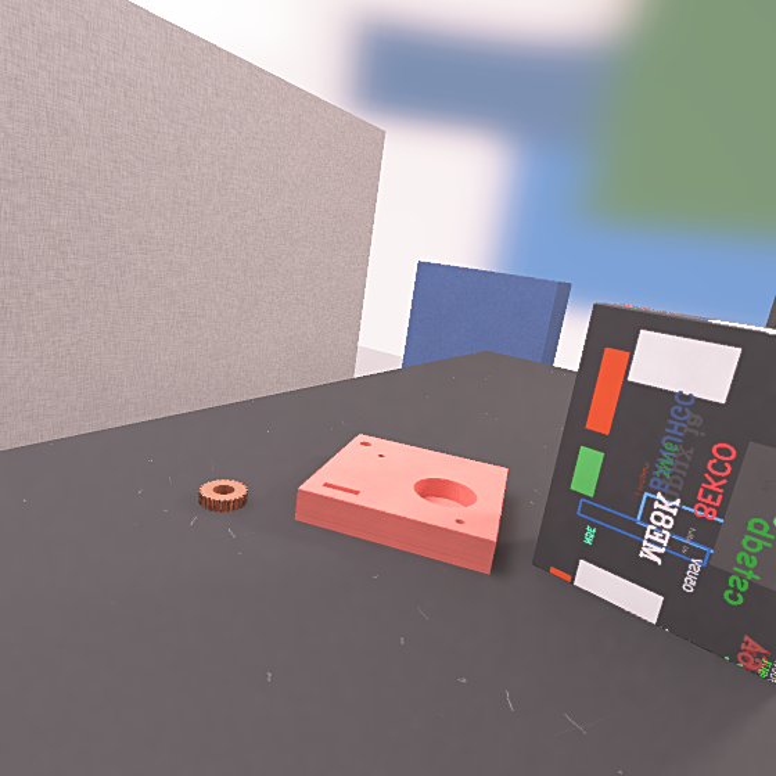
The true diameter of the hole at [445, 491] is 38mm.
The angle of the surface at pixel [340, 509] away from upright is 0 deg.
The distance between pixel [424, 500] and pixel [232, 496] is 106mm.
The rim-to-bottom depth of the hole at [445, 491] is 13mm.
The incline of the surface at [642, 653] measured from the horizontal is 0 deg.
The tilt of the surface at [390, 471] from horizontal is 0 deg.
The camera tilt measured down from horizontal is 14 deg.
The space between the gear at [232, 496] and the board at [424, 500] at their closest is 31mm.
